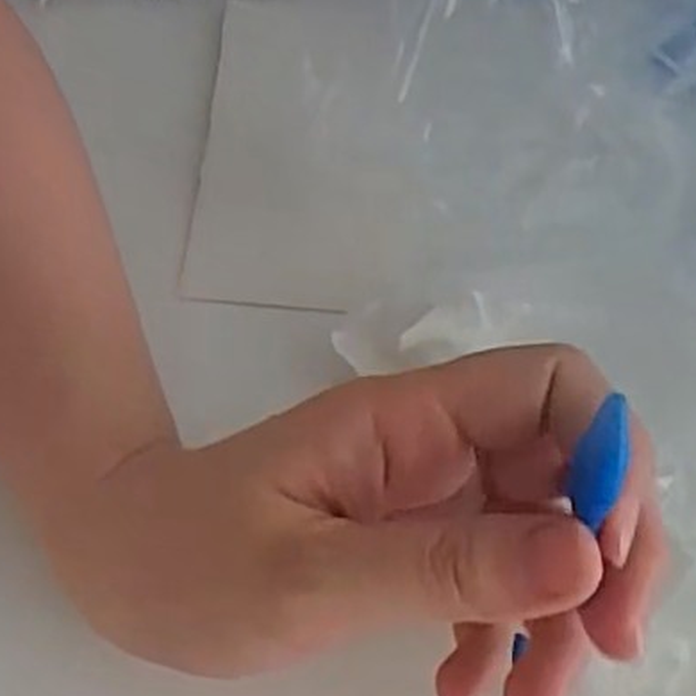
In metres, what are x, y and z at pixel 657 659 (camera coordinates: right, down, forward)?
(0.078, 0.078, 0.261)

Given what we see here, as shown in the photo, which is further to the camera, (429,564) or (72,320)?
(72,320)

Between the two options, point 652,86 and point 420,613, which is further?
point 652,86

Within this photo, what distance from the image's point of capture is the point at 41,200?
10.65 inches

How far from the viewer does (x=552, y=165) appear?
13.25 inches

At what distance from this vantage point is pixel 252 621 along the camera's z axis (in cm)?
21.1

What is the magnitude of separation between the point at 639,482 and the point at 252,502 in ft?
0.266

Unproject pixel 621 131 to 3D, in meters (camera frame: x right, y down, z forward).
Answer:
(0.091, -0.072, 0.332)

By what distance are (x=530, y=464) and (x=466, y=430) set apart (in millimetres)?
20

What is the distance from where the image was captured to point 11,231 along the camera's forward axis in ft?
0.876

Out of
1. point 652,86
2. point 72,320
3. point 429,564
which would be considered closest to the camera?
point 429,564

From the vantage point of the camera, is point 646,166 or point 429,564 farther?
point 646,166

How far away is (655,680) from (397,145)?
0.583 feet

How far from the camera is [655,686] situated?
26.1cm

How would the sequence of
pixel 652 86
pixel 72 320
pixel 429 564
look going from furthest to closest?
pixel 652 86, pixel 72 320, pixel 429 564

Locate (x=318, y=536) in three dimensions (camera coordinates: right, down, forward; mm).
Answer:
(-6, 39, 209)

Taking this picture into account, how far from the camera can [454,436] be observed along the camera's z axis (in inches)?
8.60

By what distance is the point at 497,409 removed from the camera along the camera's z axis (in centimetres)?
21.8

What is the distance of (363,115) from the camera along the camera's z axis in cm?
32.9

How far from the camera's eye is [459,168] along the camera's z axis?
331mm
